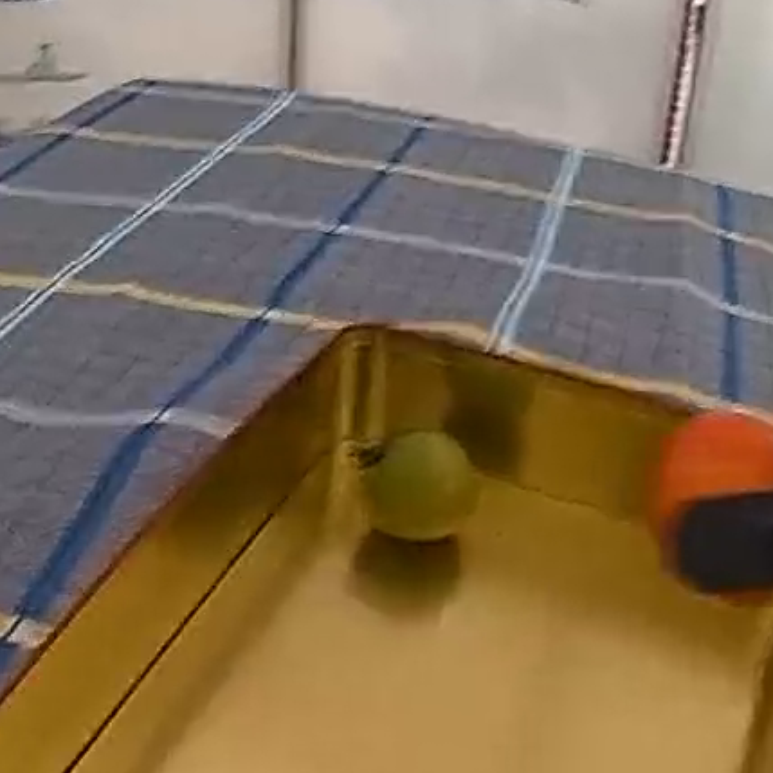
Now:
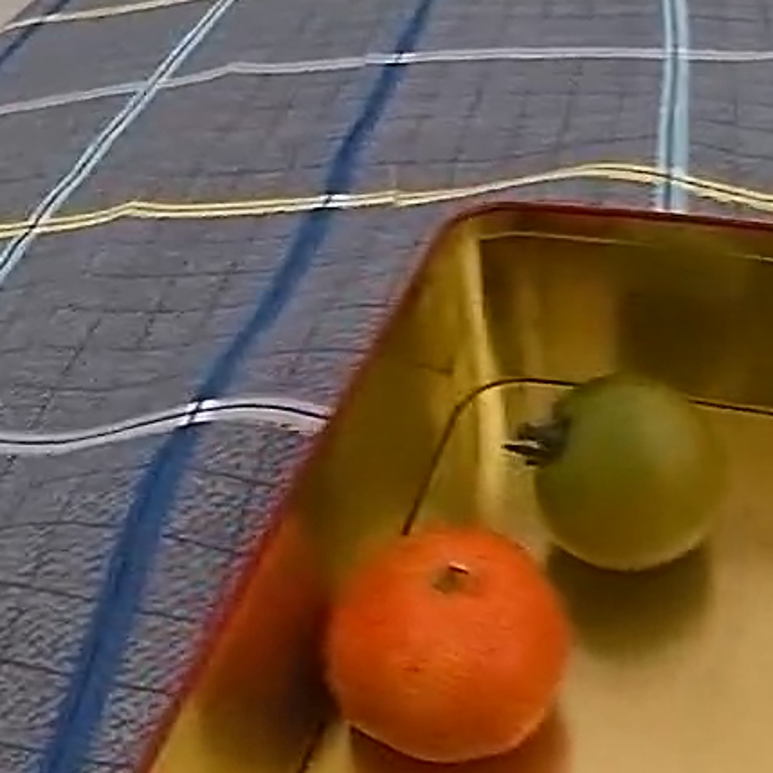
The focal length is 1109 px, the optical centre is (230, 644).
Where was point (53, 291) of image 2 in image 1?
[64, 328]
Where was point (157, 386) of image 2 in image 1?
[132, 399]
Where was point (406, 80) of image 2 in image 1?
[338, 244]
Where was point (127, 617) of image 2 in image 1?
[98, 517]
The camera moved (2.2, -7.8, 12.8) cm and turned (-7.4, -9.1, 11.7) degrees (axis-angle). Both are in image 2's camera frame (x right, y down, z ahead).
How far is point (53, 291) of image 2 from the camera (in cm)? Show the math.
Same point in image 1: (64, 328)
Lens distortion: too large to triangulate
Depth by eye ≈ 32.0 cm
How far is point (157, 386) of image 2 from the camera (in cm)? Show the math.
Same point in image 1: (132, 399)
Lens distortion: small
Without the rotation = (132, 399) rotated by (7.4, 9.1, -11.7) degrees = (243, 254)
Disparity in y = 254 - 386 = -132 px
Pixels from centre = 254 - 644 = -390 px
Depth = (focal length * move down - pixels from centre * move ahead) / disparity = (1109 * (-7.8) - (-390) * 12.8) / (-132) = (-8650.2 - (-4992)) / (-132) = -3658.2 / (-132) = 27.7 cm
